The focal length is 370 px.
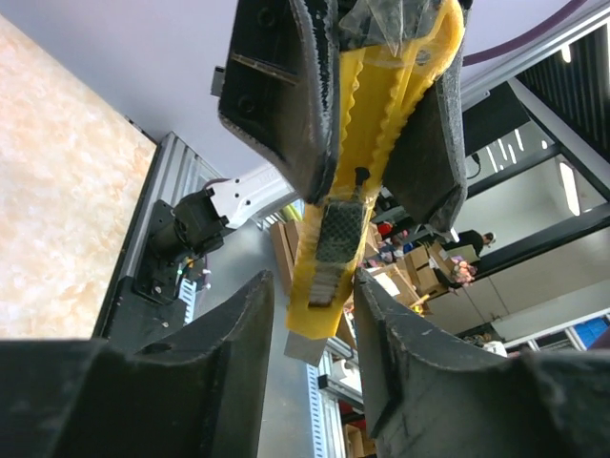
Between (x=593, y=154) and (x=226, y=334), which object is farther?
(x=593, y=154)

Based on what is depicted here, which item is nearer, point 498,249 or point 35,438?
point 35,438

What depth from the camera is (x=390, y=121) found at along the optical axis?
0.11 metres

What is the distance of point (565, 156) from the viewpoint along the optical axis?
13.293ft

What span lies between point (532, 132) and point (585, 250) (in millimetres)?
1475

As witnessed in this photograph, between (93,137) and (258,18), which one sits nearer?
(258,18)

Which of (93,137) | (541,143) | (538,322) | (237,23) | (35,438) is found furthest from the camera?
(541,143)

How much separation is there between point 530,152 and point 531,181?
36.0cm

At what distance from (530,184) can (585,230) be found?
0.73 meters

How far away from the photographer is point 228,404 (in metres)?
0.07

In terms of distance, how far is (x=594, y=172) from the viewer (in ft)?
12.56

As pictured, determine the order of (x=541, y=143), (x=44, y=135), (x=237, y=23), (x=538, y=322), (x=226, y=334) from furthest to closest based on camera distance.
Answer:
1. (x=541, y=143)
2. (x=538, y=322)
3. (x=44, y=135)
4. (x=237, y=23)
5. (x=226, y=334)

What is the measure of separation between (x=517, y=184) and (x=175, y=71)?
4400 mm

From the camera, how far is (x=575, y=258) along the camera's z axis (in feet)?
12.40

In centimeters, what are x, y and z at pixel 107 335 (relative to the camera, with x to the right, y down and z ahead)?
(-26.0, 13.6, 47.4)

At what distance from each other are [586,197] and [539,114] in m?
1.10

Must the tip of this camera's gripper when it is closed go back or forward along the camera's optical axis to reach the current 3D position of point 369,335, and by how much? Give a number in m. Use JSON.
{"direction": "back", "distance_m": 0.048}

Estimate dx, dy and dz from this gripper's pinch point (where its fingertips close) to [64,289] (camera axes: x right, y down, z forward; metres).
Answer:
(-0.305, 0.055, 0.307)

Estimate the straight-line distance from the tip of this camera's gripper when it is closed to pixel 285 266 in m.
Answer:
0.79

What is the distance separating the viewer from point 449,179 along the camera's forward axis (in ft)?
0.30

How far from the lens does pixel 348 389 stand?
0.90 metres

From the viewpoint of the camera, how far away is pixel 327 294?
0.14 meters

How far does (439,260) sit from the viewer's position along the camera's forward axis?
420.3 centimetres

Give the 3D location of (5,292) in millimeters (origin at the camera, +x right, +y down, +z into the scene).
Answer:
(-330, 68, 399)

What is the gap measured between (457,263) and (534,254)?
0.79 m

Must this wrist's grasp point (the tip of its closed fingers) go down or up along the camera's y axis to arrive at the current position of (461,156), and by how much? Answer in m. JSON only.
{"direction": "up", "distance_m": 0.038}

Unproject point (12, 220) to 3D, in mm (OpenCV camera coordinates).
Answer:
(-355, -10, 440)
